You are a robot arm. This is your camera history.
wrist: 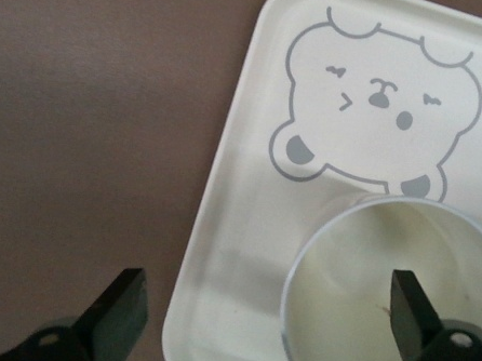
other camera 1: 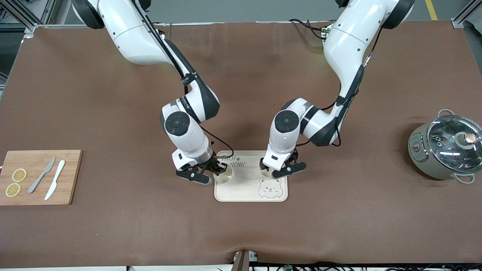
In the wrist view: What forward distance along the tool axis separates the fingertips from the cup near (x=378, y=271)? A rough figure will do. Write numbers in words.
Forty-eight millimetres
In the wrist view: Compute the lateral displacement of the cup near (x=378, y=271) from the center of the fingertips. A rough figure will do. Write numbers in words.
Right: fifty-three millimetres
